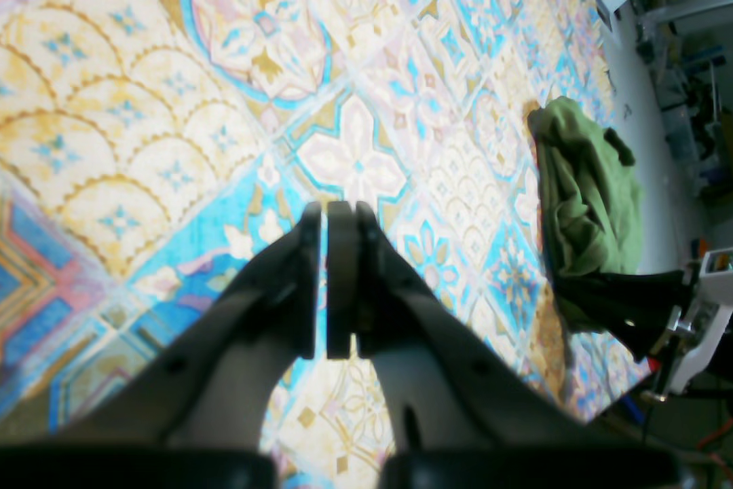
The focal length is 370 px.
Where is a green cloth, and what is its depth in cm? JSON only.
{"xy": [588, 184], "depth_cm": 39.2}
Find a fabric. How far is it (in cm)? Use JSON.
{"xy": [129, 131], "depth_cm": 14.0}
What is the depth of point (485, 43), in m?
0.362
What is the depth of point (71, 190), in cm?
12.5
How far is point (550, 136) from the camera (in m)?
0.404
